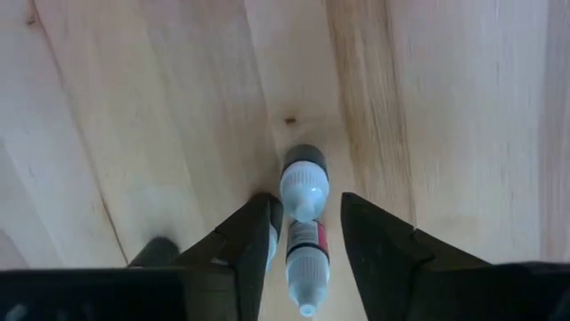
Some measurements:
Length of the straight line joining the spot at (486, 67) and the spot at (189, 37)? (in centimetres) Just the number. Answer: 12.2
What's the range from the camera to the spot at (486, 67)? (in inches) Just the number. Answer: 4.5
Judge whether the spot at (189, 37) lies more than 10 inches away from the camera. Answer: nope
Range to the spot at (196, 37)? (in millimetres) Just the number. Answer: 121
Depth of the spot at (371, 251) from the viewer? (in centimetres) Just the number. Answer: 8.2
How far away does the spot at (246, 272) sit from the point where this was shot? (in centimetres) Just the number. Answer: 6.3
